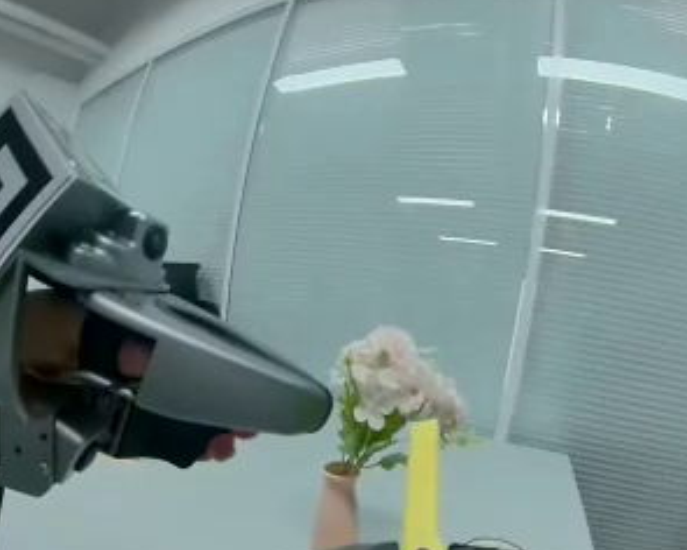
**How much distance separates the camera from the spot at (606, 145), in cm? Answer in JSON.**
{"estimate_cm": 85.1}

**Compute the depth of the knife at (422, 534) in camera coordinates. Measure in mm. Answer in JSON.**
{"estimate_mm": 96}

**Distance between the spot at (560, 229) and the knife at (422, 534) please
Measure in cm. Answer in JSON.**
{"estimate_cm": 100.2}

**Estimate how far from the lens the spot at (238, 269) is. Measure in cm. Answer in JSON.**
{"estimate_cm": 145.0}

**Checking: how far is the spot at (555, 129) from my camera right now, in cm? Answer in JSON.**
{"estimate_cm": 92.5}

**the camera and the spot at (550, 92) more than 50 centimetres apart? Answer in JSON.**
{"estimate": true}

